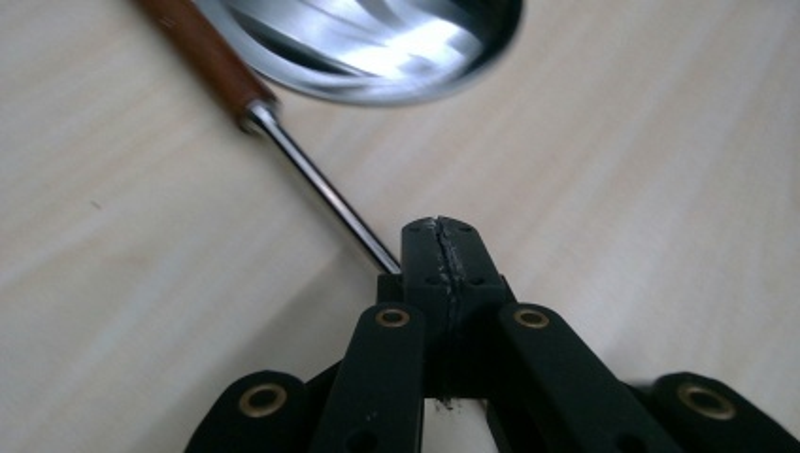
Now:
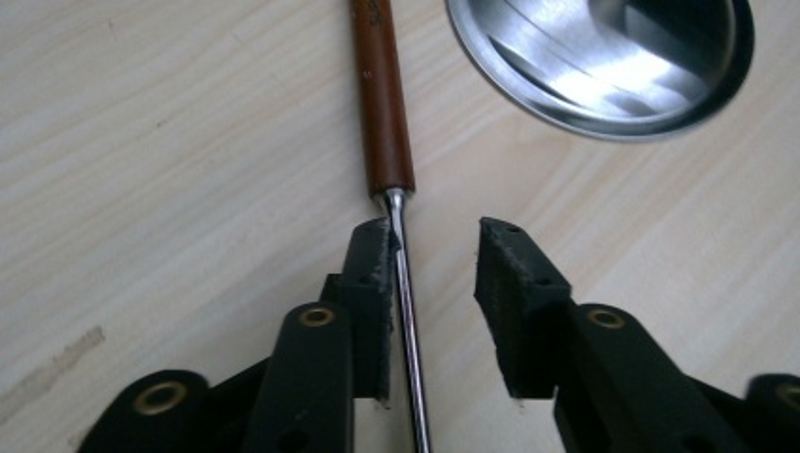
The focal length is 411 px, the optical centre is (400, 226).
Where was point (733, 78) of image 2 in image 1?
[506, 32]
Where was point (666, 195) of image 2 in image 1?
[444, 153]
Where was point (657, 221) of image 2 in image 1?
[435, 182]
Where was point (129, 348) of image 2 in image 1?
out of view
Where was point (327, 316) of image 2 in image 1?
on the gripper
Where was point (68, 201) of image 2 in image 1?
out of view
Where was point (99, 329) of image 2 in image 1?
out of view
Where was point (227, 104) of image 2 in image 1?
out of view
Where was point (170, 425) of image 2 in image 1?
on the gripper
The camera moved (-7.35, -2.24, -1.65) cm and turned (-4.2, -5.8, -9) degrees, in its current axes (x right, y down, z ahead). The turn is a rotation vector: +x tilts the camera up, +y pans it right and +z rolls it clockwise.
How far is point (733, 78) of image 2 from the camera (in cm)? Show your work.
In image 1: (506, 32)
Lens distortion: small
With the camera's turn undone = (506, 32) rotated by (4.2, 5.8, 9) degrees = (591, 10)
Disparity in x = 591 − 733 = -142 px
Pixels from centre = 591 − 400 = 191 px
Depth = (focal length × move right − pixels from centre × move ahead) / disparity = (411 × (-7.35) − 191 × (-1.65)) / (-142) = (-3020.85 − (-315.15)) / (-142) = -2705.7 / (-142) = 19.1 cm
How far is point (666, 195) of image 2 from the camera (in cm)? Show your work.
In image 1: (444, 153)
Lens distortion: small
With the camera's turn undone = (444, 153) rotated by (4.2, 5.8, 9) degrees = (501, 131)
Disparity in x = 501 − 666 = -165 px
Pixels from centre = 501 − 400 = 101 px
Depth = (focal length × move right − pixels from centre × move ahead) / disparity = (411 × (-7.35) − 101 × (-1.65)) / (-165) = (-3020.85 − (-166.65)) / (-165) = -2854.2 / (-165) = 17.3 cm
